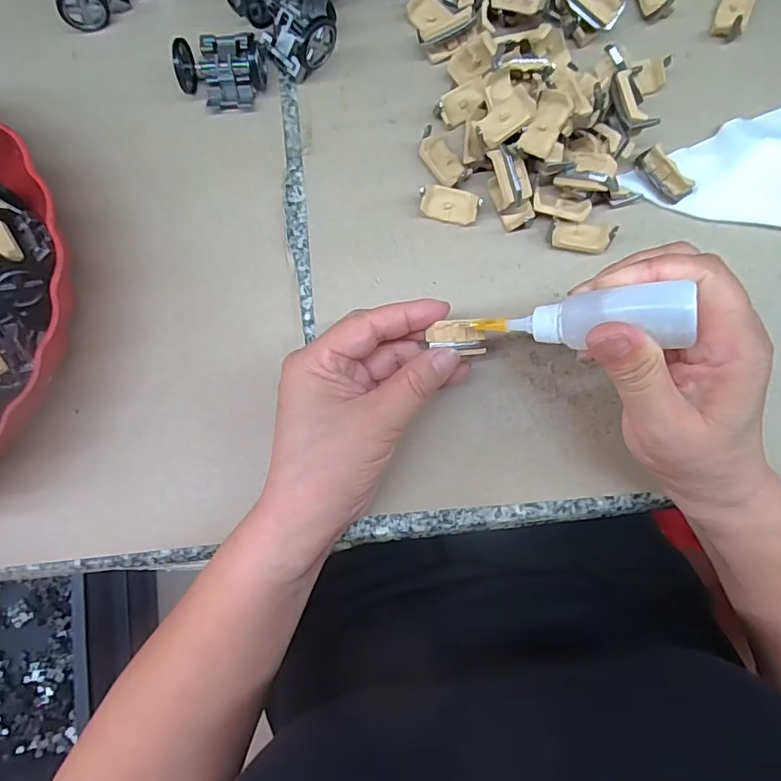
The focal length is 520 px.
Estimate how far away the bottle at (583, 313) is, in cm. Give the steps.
Opposite edges: (471, 322), (697, 319)
Actual size ≈ 9.6 cm
Size in pixels = sqrt((697 - 471)^2 + (322 - 319)^2) = 226 px
Depth = focal length * actual size / size in pixels = 520 * 9.6 / 226 = 22.1 cm
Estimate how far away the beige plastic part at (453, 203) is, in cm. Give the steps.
Opposite edges: (420, 192), (480, 205)
Actual size ≈ 3.5 cm
Size in pixels = sqrt((480 - 420)^2 + (205 - 192)^2) = 61 px
Depth = focal length * actual size / size in pixels = 520 * 3.5 / 61 = 29.8 cm
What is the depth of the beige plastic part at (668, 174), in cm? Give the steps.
Opposite edges: (640, 153), (684, 197)
Actual size ≈ 3.5 cm
Size in pixels = sqrt((684 - 640)^2 + (197 - 153)^2) = 62 px
Depth = focal length * actual size / size in pixels = 520 * 3.5 / 62 = 29.4 cm
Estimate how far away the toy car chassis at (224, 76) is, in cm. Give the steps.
Opposite edges: (173, 70), (267, 70)
Actual size ≈ 5.5 cm
Size in pixels = 267 - 173 = 94 px
Depth = focal length * actual size / size in pixels = 520 * 5.5 / 94 = 30.4 cm
